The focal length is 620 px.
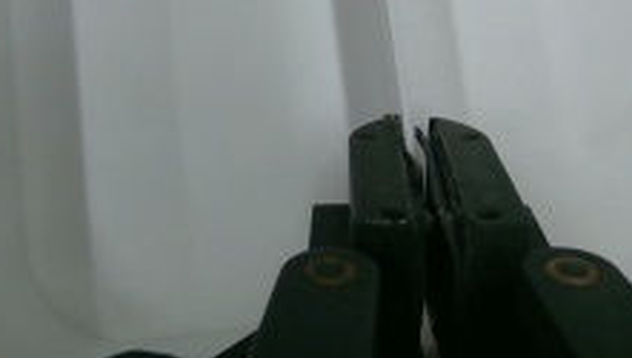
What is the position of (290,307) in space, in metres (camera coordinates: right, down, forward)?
(-0.003, 0.014, 0.071)

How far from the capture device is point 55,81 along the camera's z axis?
0.203 meters

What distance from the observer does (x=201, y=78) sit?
19.9cm

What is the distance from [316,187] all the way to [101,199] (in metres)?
0.068

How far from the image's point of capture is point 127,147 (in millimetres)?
200

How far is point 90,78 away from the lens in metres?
0.202

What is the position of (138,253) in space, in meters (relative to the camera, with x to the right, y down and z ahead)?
(-0.054, 0.023, 0.198)

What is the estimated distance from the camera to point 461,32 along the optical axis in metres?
0.189

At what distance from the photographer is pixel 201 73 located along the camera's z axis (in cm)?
19.9

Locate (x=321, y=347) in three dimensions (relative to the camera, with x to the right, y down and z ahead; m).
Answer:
(0.001, 0.017, 0.065)

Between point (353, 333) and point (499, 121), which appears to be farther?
point (499, 121)

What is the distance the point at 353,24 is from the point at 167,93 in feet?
0.207

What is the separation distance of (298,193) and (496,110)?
0.066 metres

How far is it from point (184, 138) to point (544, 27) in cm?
11.9

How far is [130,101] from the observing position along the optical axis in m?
0.201

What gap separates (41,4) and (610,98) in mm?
184

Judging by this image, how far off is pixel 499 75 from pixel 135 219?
4.79 inches

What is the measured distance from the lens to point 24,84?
203mm

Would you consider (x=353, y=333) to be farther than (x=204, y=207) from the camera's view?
No

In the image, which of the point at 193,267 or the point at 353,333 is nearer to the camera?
the point at 353,333

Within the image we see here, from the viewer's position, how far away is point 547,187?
0.608 feet
